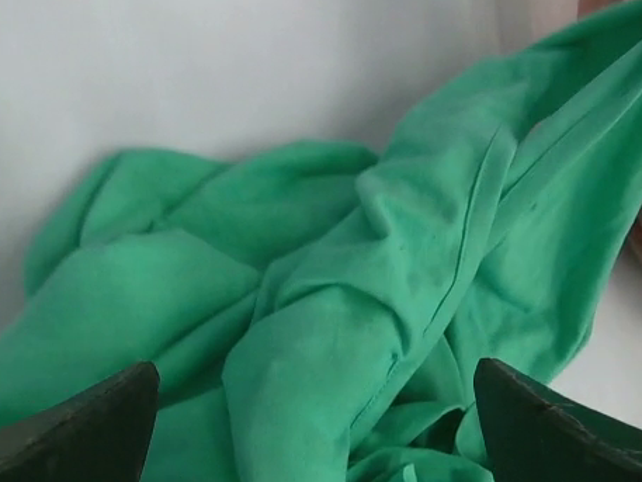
fingertip approach distance the green fabric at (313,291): 2 inches
